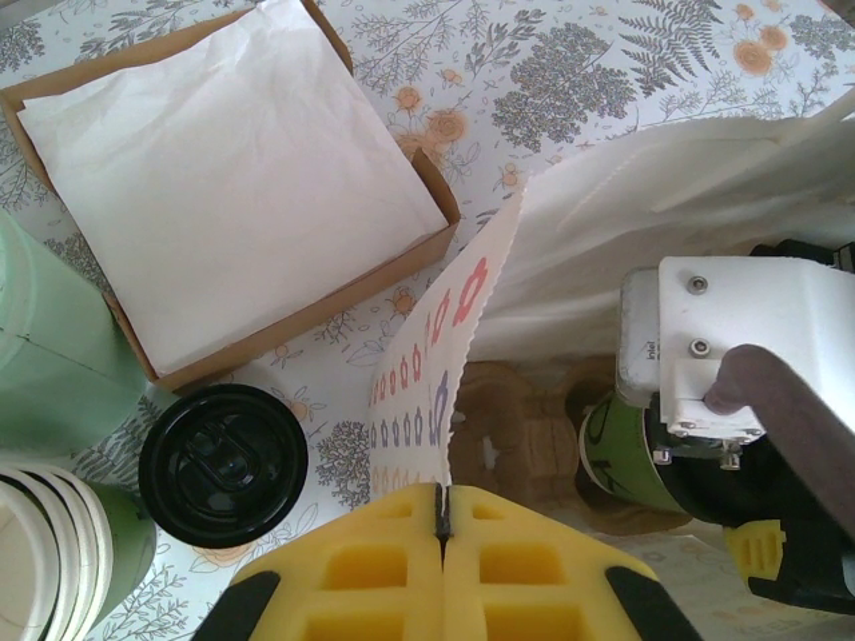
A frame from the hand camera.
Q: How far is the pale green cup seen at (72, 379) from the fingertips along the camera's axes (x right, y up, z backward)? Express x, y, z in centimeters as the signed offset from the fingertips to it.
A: -17.2, 0.7, -15.1
